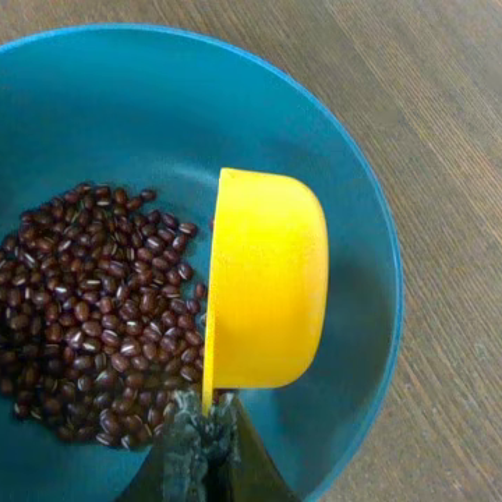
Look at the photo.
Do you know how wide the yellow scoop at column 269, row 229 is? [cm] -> Around 2.8 cm.
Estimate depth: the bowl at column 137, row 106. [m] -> Around 0.187 m.
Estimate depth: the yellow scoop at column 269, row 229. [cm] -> Around 10.7 cm.
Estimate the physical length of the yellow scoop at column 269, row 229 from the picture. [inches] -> Around 2.1 in.
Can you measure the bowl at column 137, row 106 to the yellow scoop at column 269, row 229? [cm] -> Around 10.7 cm.
